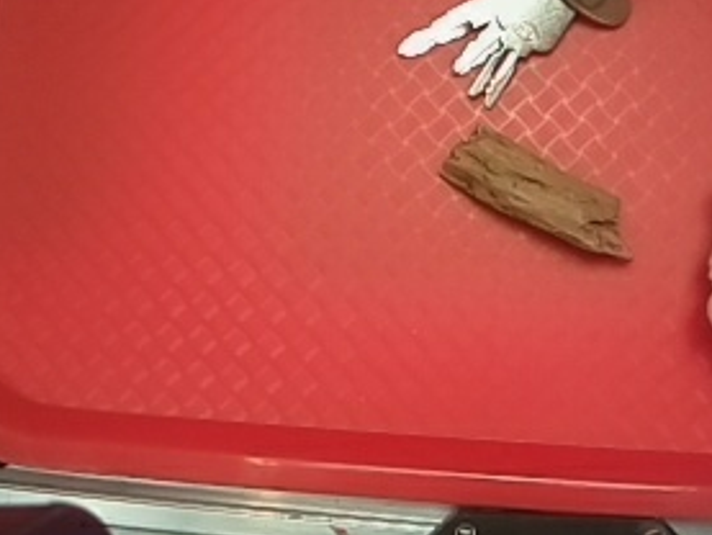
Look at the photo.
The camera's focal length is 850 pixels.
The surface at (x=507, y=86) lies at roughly 28.0 centimeters from the camera.
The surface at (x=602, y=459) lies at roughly 26.4 centimeters from the camera.
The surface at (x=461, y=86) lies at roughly 28.2 centimeters from the camera.
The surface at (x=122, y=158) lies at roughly 29.4 centimeters from the camera.
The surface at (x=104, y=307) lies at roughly 29.1 centimeters from the camera.
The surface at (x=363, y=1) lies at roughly 28.8 centimeters from the camera.
